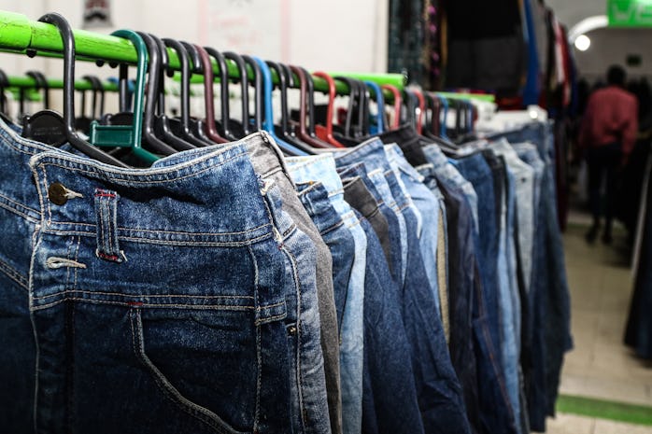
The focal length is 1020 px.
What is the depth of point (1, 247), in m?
0.895
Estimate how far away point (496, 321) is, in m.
1.488
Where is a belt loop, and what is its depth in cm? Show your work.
Pixel: (107, 226)
Endpoints: (104, 189), (111, 261)
Span in pixels = √((111 - 104)² + (261 - 189)²) = 72 px
True span ≈ 6.1 cm
Depth = focal length × true span / span in pixels = 1020 × 6.1 / 72 = 86.4 cm
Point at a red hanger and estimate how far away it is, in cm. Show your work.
Pixel: (209, 97)
Endpoints: (203, 48), (215, 142)
Span in pixels = √((215 - 203)² + (142 - 48)²) = 95 px
True span ≈ 9.8 cm
Depth = focal length × true span / span in pixels = 1020 × 9.8 / 95 = 105.2 cm
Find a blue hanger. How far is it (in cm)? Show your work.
Pixel: (270, 111)
Endpoints: (254, 56), (287, 152)
Span in pixels = √((287 - 254)² + (152 - 56)²) = 102 px
True span ≈ 11.5 cm
Depth = focal length × true span / span in pixels = 1020 × 11.5 / 102 = 115.0 cm
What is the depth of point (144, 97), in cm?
98.6
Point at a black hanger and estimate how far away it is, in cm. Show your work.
Pixel: (67, 121)
Endpoints: (52, 13), (75, 147)
Span in pixels = √((75 - 52)² + (147 - 13)²) = 136 px
True span ≈ 12.3 cm
Depth = focal length × true span / span in pixels = 1020 × 12.3 / 136 = 92.2 cm
